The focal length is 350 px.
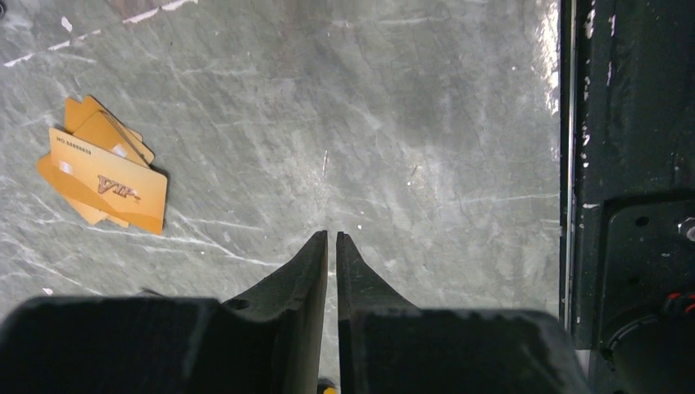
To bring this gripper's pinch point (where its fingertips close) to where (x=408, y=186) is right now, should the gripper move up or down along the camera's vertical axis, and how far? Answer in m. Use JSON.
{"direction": "up", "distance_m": 0.025}

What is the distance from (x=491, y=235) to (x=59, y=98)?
289mm

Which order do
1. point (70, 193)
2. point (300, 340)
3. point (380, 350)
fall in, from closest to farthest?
point (380, 350) < point (300, 340) < point (70, 193)

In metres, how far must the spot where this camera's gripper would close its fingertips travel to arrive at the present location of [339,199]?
0.077

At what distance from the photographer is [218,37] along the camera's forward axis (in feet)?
0.623

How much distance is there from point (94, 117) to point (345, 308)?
0.234 meters

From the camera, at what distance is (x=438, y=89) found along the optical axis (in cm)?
18.2

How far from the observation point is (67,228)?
286 millimetres

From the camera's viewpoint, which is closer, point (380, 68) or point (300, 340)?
point (300, 340)

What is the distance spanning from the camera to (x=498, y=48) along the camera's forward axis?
168 mm

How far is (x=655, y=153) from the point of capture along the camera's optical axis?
17.6cm

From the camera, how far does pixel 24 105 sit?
0.772 feet

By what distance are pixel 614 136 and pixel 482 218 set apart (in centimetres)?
7.7

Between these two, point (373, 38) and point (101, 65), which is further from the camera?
point (101, 65)

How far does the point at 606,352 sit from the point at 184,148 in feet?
0.986

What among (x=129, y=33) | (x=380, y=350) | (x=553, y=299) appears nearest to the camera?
(x=380, y=350)

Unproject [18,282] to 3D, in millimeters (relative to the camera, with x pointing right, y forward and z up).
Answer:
(-314, 335, -80)

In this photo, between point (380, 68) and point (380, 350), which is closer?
point (380, 350)

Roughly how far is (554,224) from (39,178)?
360 millimetres

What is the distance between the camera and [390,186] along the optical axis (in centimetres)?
21.4

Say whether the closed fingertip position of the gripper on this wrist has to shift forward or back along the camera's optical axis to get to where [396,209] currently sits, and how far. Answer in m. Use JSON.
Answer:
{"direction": "forward", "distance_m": 0.071}

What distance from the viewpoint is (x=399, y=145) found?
0.656 feet

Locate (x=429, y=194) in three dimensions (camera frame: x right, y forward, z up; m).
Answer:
(0.049, 0.211, 0.003)

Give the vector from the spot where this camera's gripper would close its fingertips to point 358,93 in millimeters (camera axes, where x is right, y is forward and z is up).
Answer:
(13, 41, 74)

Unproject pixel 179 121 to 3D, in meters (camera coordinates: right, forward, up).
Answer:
(-0.104, 0.219, 0.048)

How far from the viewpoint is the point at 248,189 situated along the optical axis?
234 mm

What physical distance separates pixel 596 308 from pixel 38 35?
1.249 ft
